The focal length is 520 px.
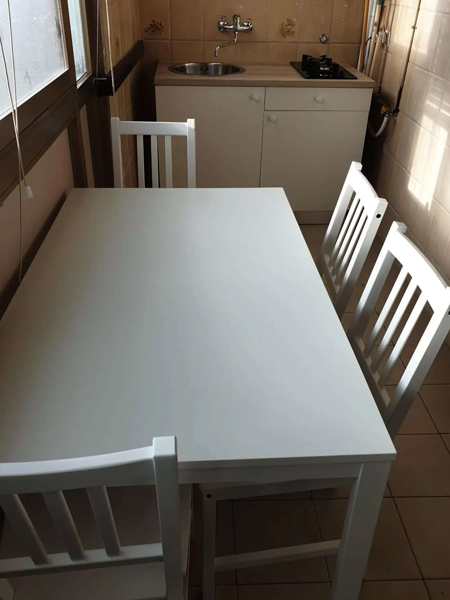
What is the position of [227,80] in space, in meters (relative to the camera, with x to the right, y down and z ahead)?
(0.01, -1.21, 2.85)

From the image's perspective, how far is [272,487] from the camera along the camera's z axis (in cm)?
116

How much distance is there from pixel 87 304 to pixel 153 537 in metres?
0.55

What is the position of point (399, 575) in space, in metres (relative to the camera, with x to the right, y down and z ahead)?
(0.48, 0.76, 1.46)

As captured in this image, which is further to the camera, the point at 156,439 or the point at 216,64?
the point at 216,64

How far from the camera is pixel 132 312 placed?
4.07 ft

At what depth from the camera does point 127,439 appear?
3.01ft

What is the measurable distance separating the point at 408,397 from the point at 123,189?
1.25 metres

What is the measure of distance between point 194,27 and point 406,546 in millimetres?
2996

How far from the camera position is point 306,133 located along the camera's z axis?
303cm

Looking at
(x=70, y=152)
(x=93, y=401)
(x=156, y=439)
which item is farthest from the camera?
(x=70, y=152)

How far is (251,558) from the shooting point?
51.1 inches

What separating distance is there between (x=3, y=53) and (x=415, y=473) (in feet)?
5.53

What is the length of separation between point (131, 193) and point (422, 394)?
137 centimetres

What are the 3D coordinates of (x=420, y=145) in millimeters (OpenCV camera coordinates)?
(986, -781, 2614)

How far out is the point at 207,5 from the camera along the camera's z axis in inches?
123

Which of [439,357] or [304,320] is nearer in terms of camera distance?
[304,320]

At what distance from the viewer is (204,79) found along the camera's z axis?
283 centimetres

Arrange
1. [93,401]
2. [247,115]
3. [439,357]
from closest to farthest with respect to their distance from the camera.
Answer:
[93,401], [439,357], [247,115]

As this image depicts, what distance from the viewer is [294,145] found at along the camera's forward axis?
3067mm

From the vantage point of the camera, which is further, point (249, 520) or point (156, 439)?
point (249, 520)

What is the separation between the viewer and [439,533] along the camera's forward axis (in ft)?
5.13

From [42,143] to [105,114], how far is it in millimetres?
880
